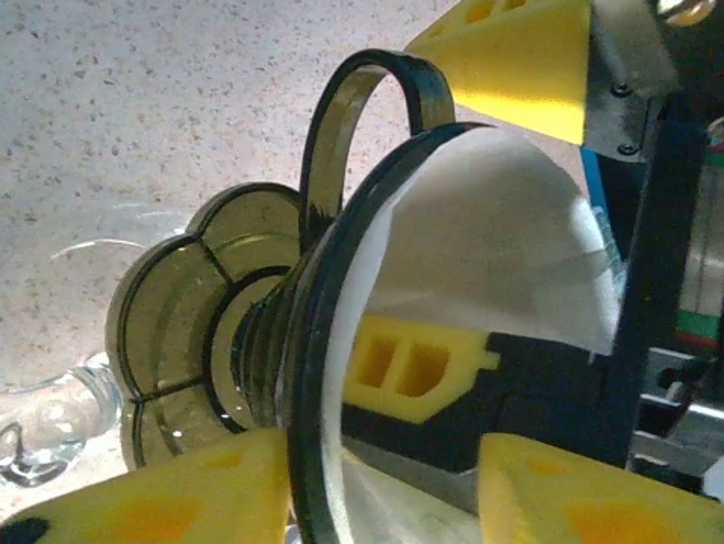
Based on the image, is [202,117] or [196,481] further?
[202,117]

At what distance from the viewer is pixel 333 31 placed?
35.7cm

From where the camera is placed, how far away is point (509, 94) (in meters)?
0.176

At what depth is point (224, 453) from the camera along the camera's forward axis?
0.269ft

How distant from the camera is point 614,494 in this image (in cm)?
7.0

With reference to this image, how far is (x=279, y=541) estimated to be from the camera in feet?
0.295

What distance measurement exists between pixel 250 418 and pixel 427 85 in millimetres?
96

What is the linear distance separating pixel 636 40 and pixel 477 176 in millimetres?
46

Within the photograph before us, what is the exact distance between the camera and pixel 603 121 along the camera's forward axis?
17.3 centimetres

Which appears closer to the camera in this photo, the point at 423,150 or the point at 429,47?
the point at 423,150

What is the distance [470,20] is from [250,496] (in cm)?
14.8

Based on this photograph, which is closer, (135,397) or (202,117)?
(135,397)

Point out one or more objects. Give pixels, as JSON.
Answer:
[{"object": "white coffee filter", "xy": [499, 225]}]

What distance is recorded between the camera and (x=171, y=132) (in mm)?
277

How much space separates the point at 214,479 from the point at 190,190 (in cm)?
22.7

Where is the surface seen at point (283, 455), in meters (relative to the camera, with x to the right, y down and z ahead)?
(-0.012, 0.027, 0.089)

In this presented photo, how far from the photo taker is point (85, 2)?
0.249 m

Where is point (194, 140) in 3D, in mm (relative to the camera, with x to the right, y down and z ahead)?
(-81, -64, 285)
